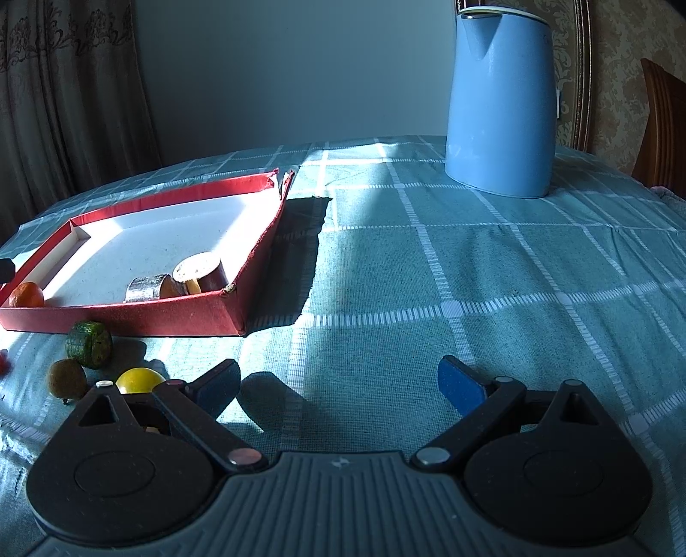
Q1. Distance from camera to the yellow fruit at (x=139, y=381): does it exceed 20 centimeters? (yes/no)
A1. no

Q2. For the green chunk at (x=89, y=345) and the blue kettle at (x=499, y=98), which is farther from the camera?
A2. the blue kettle

Q3. Tell which is farther away: the spot at (x=80, y=425) or the spot at (x=434, y=369).
A3. the spot at (x=434, y=369)

Q4. Can you tell how far the spot at (x=189, y=274) is from the camera?
A4. about 18.3 centimeters

Q5. Distance of the spot at (x=374, y=111) from camera < 200 centimeters? (yes/no)
A5. yes

Q6. What depth would a depth sensor at the camera report for the spot at (x=582, y=342)?
A6. about 15.6 centimeters

Q7. Find the distance between the spot at (x=485, y=67) and the camera.
A7. about 26.6 centimeters

